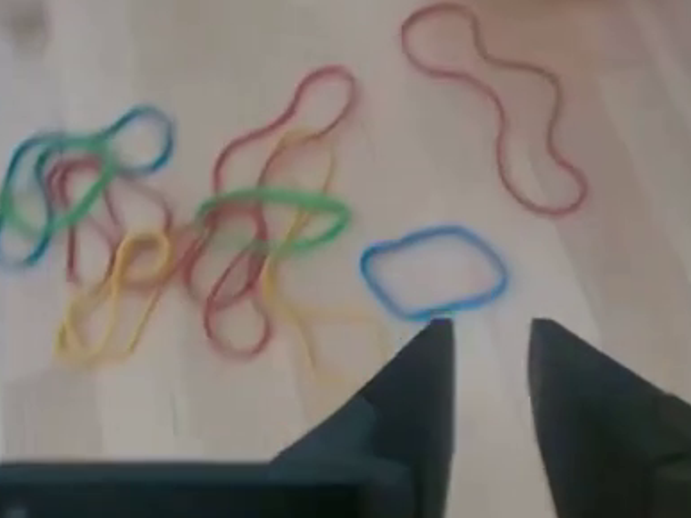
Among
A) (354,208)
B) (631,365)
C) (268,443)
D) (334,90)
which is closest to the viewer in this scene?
(631,365)

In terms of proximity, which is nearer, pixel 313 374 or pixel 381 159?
pixel 313 374

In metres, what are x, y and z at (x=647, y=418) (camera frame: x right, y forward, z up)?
(0.036, 0.064, -0.019)

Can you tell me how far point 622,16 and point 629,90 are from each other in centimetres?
4.6

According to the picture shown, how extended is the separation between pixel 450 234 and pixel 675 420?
0.219 meters

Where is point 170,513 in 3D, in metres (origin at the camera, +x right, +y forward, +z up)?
(-0.010, 0.036, -0.015)

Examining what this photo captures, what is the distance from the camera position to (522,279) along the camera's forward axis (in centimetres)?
26.6

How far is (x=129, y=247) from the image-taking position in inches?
12.33

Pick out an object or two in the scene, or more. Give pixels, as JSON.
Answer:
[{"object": "blue rubber band", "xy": [431, 274]}]

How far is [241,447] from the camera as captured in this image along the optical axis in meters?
0.273

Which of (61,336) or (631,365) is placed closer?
(631,365)

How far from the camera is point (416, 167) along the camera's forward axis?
0.967 feet

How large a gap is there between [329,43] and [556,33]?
0.410 feet

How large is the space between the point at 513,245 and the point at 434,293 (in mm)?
45

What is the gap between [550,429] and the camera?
0.088m

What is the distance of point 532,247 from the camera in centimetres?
26.9

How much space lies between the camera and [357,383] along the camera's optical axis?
270 mm

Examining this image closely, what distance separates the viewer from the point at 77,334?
30.7 centimetres
